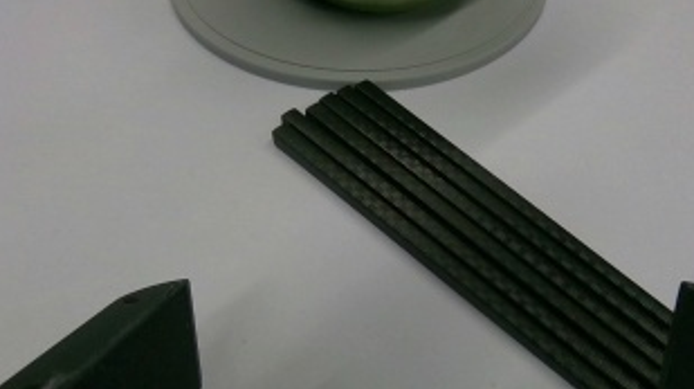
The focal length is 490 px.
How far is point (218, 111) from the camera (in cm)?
16.5
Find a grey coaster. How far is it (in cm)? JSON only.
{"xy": [315, 46], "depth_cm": 17.6}
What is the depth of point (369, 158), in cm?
15.0
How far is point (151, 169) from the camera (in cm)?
15.2
